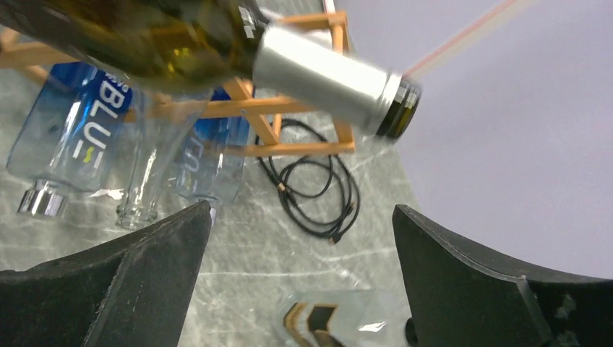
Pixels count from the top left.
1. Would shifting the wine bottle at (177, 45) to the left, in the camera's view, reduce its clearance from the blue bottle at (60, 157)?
Yes
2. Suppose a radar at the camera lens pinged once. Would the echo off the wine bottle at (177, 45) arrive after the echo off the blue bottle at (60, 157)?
No
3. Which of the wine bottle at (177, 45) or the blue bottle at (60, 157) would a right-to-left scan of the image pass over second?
The blue bottle
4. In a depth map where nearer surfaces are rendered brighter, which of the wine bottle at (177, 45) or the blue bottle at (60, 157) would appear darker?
The blue bottle
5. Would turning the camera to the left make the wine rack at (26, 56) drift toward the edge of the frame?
No
